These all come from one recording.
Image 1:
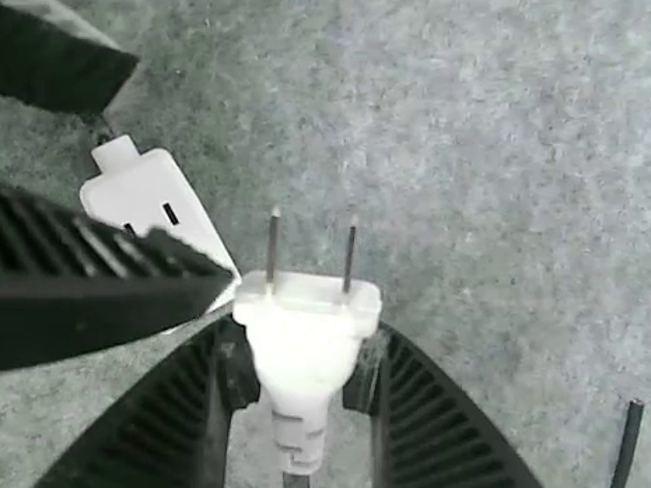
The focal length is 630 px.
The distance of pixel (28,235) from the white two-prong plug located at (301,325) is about 4.8 cm.
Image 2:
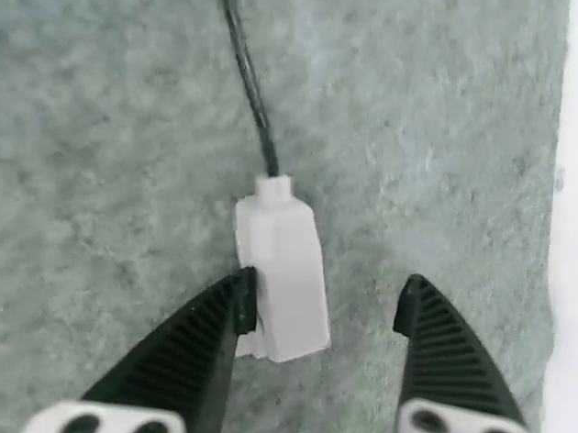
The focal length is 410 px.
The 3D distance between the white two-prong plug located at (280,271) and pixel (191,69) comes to 6.5 cm.
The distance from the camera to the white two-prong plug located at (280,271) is 12.4 cm.
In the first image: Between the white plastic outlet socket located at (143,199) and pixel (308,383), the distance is 9.2 cm.
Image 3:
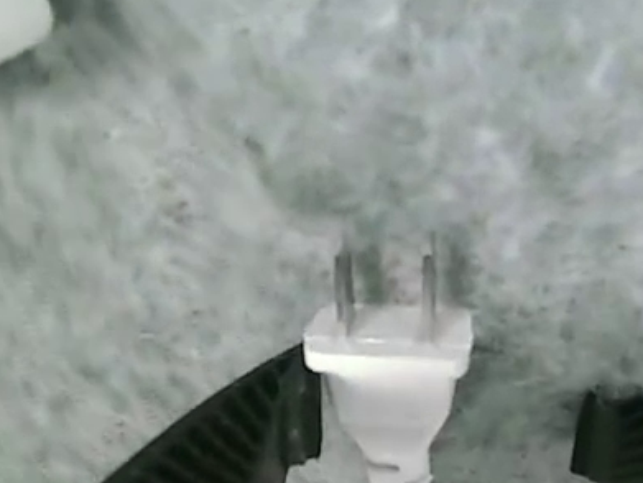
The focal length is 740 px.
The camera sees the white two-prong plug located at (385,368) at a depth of 10.1 cm.
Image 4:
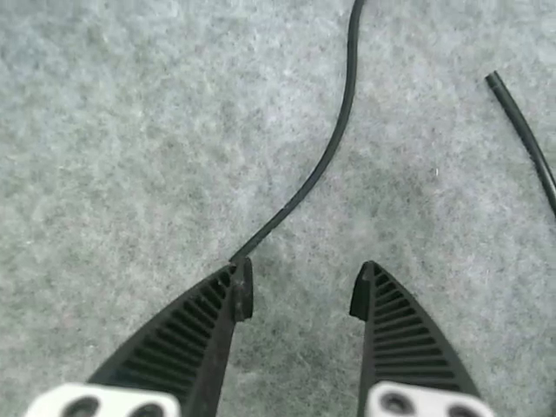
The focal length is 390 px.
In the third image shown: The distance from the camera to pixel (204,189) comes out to 11.1 cm.
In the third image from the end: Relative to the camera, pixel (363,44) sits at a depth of 15.3 cm.
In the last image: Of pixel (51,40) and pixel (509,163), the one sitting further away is pixel (509,163).
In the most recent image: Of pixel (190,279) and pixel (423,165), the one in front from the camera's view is pixel (190,279).
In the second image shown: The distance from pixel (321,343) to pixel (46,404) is 8.4 cm.
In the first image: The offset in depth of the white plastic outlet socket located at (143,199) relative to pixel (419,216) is -4.3 cm.
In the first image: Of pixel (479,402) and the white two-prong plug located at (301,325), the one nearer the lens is the white two-prong plug located at (301,325).
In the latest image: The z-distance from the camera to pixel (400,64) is 17.2 cm.
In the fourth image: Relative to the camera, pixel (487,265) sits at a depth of 17.4 cm.
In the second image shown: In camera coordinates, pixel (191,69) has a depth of 12.3 cm.
